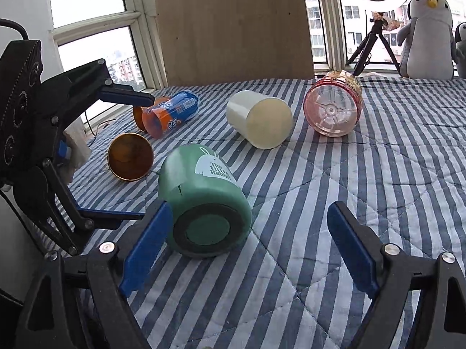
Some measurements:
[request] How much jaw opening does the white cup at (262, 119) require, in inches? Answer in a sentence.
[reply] Measured across, the white cup at (262, 119) comes to 2.7 in.
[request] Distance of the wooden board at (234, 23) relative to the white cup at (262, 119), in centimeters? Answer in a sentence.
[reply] In the real scene, the white cup at (262, 119) and the wooden board at (234, 23) are separated by 46.4 cm, point to point.
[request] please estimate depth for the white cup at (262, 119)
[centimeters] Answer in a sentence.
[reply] Measured from the camera, the white cup at (262, 119) is 29.0 cm away.
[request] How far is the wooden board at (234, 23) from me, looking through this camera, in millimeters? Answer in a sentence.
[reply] Along the camera's viewing axis, the wooden board at (234, 23) is 608 mm out.
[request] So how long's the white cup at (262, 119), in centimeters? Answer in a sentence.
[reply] Lengthwise, the white cup at (262, 119) comes in at around 10.4 cm.
